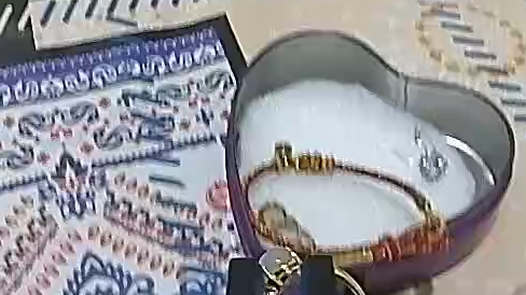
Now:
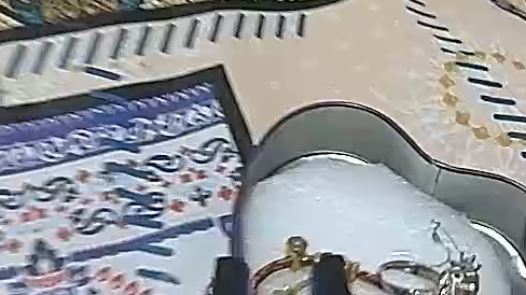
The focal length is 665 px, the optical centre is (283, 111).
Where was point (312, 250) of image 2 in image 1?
[296, 153]
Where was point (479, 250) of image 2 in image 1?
[446, 151]
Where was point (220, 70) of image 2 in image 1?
[223, 18]
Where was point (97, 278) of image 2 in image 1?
[114, 182]
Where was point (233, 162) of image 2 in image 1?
[233, 90]
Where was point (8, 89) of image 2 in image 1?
[40, 35]
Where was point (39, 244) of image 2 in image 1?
[65, 157]
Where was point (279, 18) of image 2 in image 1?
out of view
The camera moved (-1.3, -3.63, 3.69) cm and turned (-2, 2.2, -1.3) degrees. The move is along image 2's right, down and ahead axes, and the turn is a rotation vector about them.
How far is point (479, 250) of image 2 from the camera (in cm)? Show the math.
In image 1: (446, 151)
Lens distortion: too large to triangulate
Depth ≈ 19.8 cm
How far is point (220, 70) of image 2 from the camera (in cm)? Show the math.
In image 1: (223, 18)
Lens distortion: small
Without the rotation = (223, 18) rotated by (2, -2.2, 1.3) degrees = (199, -8)
Shift in y = -8 - 70 = -78 px
Pixels from centre = -8 - 111 = -119 px
Depth = (focal length × move down - pixels from centre × move ahead) / shift = (665 × (-3.63) - (-119) × 3.69) / (-78) = (-2413.95 - (-439.11)) / (-78) = -1974.84 / (-78) = 25.3 cm
